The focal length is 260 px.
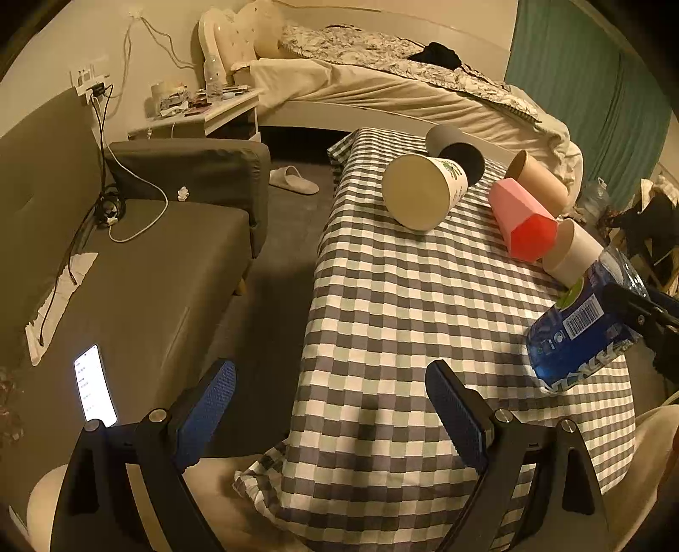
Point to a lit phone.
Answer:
(94, 384)

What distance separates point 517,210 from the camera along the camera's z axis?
0.682 ft

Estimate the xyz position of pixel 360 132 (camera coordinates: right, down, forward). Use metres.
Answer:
(0.055, -0.279, 0.396)

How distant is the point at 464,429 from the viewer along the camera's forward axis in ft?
0.230

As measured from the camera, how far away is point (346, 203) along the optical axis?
0.252 metres

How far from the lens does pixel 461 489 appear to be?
107 millimetres

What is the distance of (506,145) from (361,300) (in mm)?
1334

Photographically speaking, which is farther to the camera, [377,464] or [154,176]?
[154,176]

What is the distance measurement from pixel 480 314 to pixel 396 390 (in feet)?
0.324

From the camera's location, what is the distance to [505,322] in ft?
0.593

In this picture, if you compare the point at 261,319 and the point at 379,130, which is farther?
the point at 261,319

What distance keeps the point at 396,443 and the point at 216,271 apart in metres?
0.470

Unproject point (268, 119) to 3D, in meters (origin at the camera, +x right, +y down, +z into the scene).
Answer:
(-0.300, -0.836, 1.053)

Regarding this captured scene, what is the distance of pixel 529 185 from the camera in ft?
0.824

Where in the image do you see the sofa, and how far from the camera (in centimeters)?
(148, 271), 43.5 centimeters

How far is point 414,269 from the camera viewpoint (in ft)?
0.673

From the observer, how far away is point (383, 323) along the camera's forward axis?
174 millimetres

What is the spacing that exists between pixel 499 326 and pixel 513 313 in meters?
0.026

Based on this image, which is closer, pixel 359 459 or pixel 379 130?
pixel 359 459

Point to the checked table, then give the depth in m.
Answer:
(403, 306), 0.183 m
